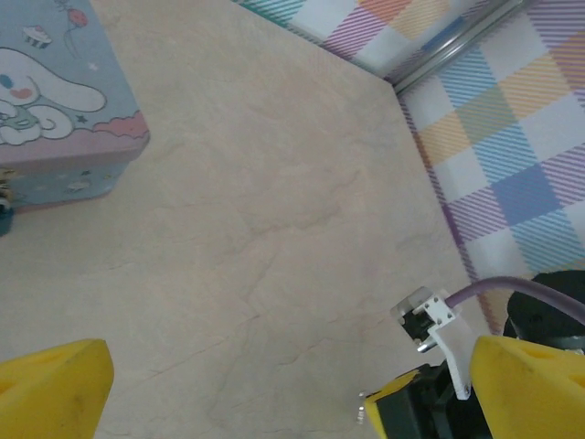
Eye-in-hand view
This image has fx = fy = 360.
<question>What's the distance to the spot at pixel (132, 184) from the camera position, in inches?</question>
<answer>11.4 in.</answer>
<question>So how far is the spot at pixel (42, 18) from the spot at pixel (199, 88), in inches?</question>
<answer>7.2 in.</answer>
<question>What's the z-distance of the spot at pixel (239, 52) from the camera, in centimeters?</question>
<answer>45.8 cm.</answer>
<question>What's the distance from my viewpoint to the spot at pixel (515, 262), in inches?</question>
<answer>25.9 in.</answer>
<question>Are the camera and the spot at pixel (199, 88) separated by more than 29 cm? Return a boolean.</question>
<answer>True</answer>
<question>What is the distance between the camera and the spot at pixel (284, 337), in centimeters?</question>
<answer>32.8 cm.</answer>
